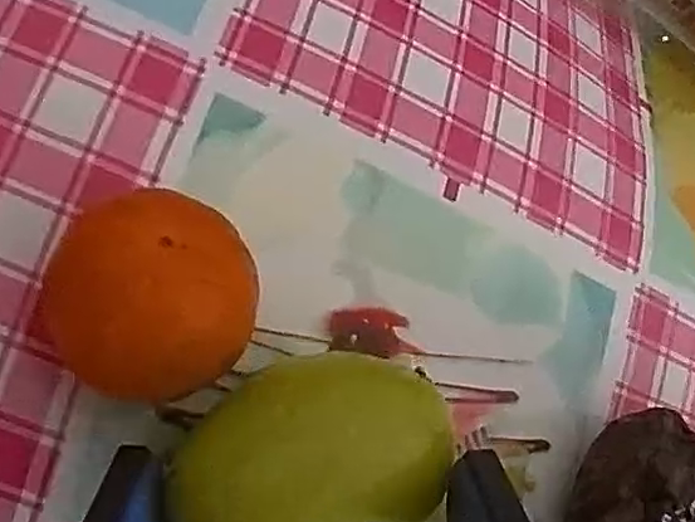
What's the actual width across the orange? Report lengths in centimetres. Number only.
3.4
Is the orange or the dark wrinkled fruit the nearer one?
orange
